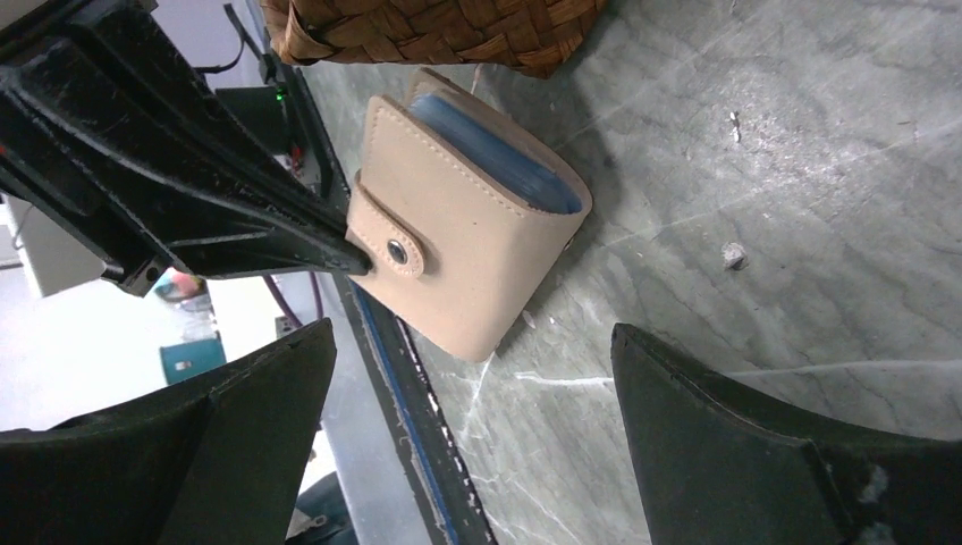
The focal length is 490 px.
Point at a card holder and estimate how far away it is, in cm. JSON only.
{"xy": [462, 246], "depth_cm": 16.3}
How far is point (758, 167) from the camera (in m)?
0.105
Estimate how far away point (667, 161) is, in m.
0.125
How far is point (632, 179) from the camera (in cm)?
13.6
